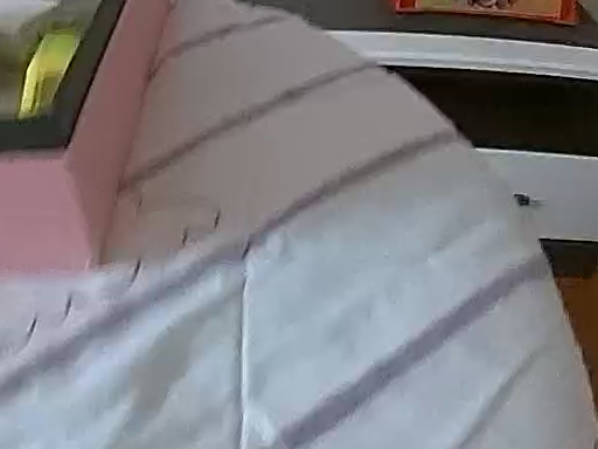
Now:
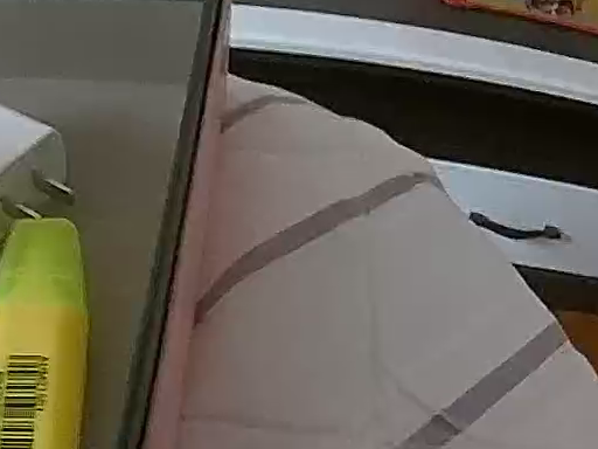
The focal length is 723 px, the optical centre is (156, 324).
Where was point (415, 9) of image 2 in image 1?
[372, 20]
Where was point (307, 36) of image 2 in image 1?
hidden
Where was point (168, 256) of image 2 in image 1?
out of view
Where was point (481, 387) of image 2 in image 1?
[320, 82]
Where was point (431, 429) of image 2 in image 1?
[288, 97]
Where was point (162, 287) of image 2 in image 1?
out of view
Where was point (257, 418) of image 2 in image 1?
[186, 101]
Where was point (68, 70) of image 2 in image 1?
out of view
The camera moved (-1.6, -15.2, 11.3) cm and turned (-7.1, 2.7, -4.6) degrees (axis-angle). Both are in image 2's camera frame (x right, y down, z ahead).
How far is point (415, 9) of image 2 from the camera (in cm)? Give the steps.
Match in image 1: (372, 20)
Lens distortion: too large to triangulate
Estimated depth ≈ 85.7 cm
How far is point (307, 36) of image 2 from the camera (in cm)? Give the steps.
Match in image 1: hidden, so can't triangulate
Estimated depth ≈ 80.9 cm
